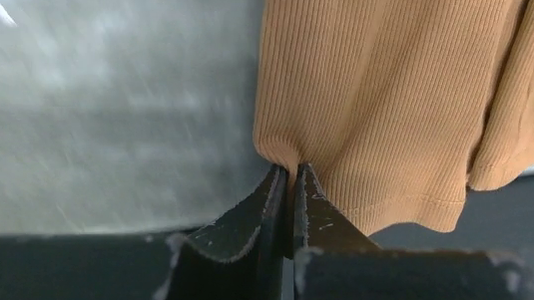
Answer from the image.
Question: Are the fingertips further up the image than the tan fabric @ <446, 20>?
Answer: No.

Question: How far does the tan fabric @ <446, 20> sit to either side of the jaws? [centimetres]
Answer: That's 6 centimetres to the right.

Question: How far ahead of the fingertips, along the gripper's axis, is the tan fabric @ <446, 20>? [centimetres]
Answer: Looks like 4 centimetres.

